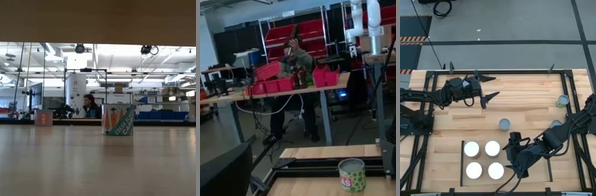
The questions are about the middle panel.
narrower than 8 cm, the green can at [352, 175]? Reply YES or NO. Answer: YES
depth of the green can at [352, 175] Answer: Looking through the camera, the green can at [352, 175] is about 53.1 cm away.
